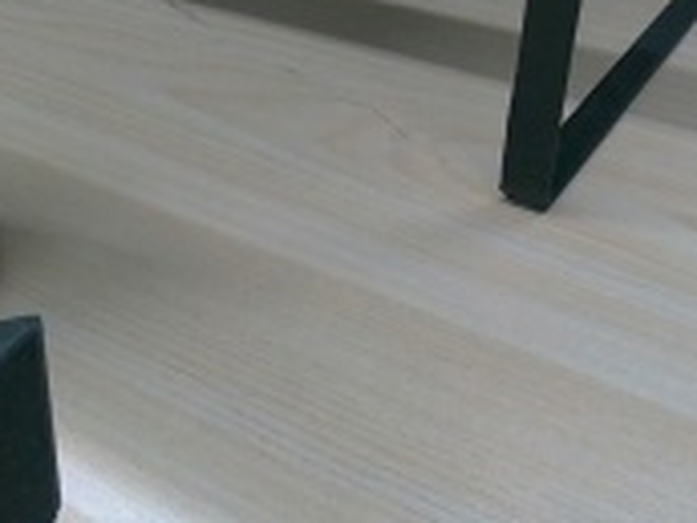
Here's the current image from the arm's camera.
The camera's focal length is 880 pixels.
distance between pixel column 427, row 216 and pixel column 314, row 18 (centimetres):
17.3
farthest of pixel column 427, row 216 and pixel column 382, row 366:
pixel column 427, row 216
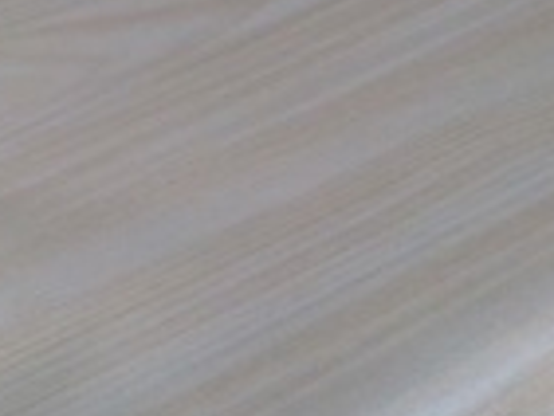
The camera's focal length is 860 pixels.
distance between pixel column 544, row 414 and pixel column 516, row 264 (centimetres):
3.9
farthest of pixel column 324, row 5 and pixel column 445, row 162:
pixel column 324, row 5
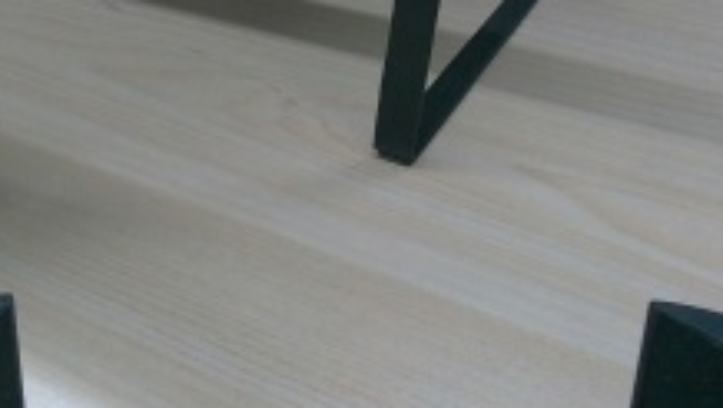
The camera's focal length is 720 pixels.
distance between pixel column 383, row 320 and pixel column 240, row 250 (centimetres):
5.8
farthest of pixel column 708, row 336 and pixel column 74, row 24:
pixel column 74, row 24
